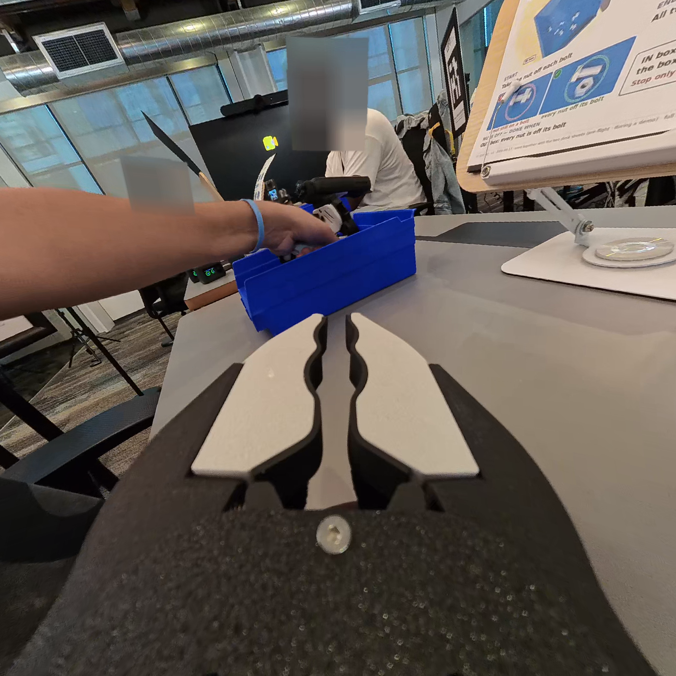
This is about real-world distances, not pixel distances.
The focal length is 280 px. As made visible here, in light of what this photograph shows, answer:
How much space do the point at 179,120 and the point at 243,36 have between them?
1341mm

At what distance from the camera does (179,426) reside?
7.3 cm

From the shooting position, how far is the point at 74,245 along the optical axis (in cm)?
27.7

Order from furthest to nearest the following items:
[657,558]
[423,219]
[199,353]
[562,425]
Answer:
[423,219] > [199,353] > [562,425] > [657,558]

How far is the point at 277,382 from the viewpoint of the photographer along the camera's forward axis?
0.087 m

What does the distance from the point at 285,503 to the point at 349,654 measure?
18.0 centimetres

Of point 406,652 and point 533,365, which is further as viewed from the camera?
point 533,365

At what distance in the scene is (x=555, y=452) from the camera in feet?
0.569

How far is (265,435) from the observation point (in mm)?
71

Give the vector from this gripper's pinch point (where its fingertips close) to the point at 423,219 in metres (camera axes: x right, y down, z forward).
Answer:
(0.249, -0.333, 0.679)

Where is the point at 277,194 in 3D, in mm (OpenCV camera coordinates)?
(-284, -671, 1327)

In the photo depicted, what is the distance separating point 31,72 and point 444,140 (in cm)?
431.5

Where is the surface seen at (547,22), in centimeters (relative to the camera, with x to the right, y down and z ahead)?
(20.9, -31.4, 28.3)

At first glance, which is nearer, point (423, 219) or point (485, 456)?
point (485, 456)

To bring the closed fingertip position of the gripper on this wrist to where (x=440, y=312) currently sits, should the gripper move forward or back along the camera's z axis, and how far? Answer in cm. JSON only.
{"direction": "forward", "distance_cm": 21.3}

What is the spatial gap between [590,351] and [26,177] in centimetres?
568.1

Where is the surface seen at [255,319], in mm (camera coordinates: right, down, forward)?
(-116, -26, 399)

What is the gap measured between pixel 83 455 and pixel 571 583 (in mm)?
487

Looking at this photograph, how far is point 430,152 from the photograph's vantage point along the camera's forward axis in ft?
4.241

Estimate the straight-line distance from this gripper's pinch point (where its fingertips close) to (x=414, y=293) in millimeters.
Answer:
313

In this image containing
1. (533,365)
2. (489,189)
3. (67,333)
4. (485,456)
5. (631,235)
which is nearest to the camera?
(485,456)

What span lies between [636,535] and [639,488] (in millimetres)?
26

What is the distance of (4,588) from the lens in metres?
0.186

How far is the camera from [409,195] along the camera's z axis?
1.343m

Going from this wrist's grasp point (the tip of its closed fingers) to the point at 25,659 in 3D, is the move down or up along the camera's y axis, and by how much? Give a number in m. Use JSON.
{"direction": "down", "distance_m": 0.055}

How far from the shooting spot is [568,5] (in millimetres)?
267

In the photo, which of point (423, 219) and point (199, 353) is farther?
point (423, 219)
